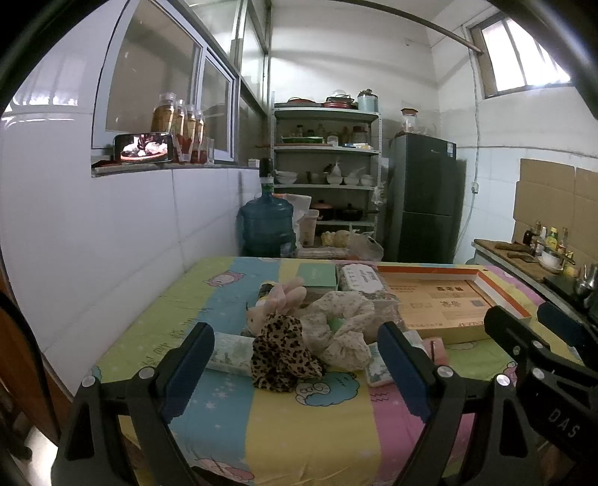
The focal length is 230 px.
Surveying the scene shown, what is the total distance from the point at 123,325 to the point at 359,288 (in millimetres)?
405

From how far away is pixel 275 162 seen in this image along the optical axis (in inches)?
81.68

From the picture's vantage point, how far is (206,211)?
0.700 meters

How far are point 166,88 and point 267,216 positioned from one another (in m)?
0.742

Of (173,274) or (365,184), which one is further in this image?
(365,184)

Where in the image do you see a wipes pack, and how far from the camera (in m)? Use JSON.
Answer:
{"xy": [360, 279], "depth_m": 0.363}

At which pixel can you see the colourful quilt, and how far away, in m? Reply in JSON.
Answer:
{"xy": [318, 429], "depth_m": 0.182}

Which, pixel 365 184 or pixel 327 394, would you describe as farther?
pixel 365 184

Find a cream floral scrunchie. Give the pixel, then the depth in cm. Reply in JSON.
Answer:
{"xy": [344, 329], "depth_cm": 24.3}

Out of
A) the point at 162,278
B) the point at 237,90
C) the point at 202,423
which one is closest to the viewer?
the point at 202,423

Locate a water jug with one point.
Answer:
[265, 228]

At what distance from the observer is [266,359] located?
24.8cm

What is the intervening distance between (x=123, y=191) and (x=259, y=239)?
82.9cm

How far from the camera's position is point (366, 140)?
2025 millimetres

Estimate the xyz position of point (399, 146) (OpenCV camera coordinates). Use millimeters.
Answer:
(941, -1050, 1764)

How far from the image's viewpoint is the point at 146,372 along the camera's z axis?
64mm

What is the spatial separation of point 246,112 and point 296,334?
71.24 inches

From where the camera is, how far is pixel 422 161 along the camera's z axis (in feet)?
5.407

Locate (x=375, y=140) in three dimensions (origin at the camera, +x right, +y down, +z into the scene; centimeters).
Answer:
(76.0, -117.2, 191.2)

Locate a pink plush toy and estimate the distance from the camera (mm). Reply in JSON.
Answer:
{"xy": [278, 299], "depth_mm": 289}

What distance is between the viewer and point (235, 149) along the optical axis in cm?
119.5

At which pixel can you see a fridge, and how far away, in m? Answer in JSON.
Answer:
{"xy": [422, 197], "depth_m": 1.785}

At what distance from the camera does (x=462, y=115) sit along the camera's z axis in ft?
4.933
